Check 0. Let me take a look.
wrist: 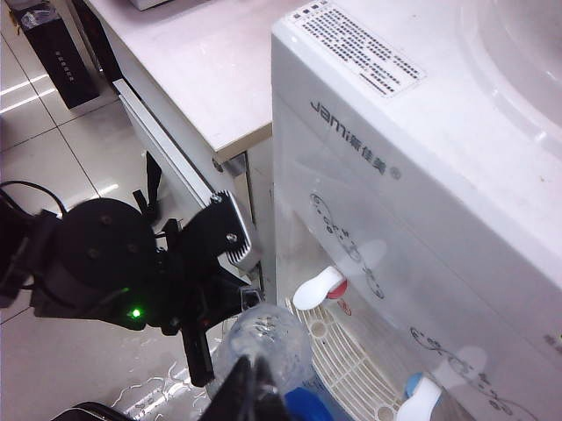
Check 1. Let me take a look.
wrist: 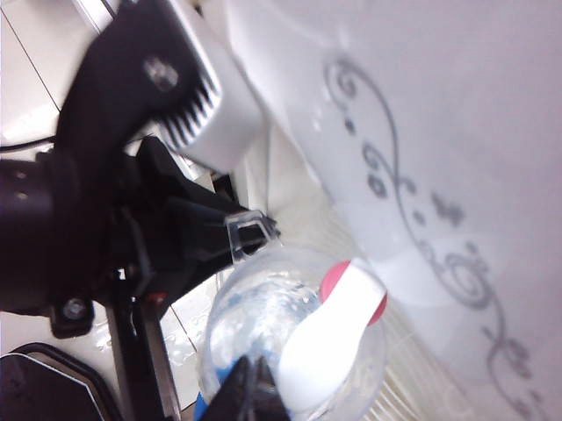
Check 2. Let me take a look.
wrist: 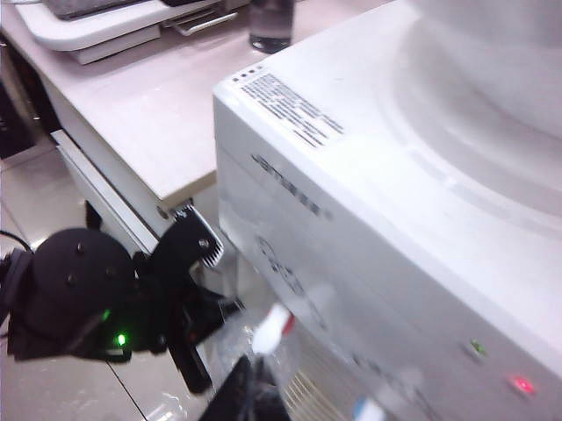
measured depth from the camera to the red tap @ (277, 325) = 0.328 meters.
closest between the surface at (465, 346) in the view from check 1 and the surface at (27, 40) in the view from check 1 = The surface at (465, 346) in the view from check 1.
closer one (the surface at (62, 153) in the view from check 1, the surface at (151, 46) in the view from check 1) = The surface at (151, 46) in the view from check 1.
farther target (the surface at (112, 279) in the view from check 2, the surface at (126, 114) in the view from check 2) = The surface at (126, 114) in the view from check 2.
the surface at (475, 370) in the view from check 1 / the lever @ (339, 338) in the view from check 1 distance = 0.040 meters.
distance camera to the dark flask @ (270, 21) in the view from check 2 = 0.594 meters.
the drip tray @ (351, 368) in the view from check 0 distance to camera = 0.483 meters.
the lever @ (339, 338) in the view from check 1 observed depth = 0.123 meters.
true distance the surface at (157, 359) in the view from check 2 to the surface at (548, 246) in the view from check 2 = 1.043 meters.
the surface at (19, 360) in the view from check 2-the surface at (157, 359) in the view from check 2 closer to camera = The surface at (19, 360) in the view from check 2.
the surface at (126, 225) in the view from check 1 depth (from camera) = 0.153 meters.
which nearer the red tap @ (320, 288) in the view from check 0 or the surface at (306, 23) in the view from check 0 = The surface at (306, 23) in the view from check 0.
